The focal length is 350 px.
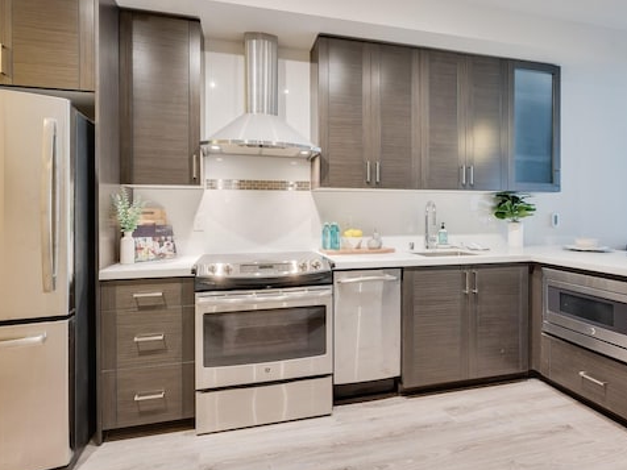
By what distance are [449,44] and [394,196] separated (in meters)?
1.21

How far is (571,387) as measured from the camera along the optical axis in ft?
7.41

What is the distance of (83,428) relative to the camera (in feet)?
5.99

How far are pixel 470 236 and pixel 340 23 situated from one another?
6.76ft

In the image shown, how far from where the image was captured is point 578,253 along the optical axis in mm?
2495

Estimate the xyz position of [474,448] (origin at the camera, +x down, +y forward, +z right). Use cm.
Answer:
(110, 184, 84)

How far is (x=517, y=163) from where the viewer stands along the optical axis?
2.79 m

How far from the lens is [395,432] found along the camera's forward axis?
1987 millimetres

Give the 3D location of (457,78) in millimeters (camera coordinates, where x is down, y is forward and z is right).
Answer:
(-1219, 2591, 1120)

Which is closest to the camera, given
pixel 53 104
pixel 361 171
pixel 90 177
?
pixel 53 104

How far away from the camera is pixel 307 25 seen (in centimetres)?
223

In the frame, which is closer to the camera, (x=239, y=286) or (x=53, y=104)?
(x=53, y=104)

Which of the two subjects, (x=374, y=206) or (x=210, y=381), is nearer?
(x=210, y=381)

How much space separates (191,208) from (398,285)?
1.55 m

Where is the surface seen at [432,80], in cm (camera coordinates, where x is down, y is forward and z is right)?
(-118, 255, 91)

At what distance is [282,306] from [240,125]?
1.19 metres

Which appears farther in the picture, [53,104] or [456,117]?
[456,117]

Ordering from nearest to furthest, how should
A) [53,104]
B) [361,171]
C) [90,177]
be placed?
1. [53,104]
2. [90,177]
3. [361,171]

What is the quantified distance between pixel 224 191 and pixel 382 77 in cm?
144

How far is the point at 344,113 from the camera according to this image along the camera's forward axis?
2.42 metres

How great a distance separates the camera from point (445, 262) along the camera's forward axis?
230 cm

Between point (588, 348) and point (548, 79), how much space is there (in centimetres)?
213

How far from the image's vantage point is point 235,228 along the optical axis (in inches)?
103
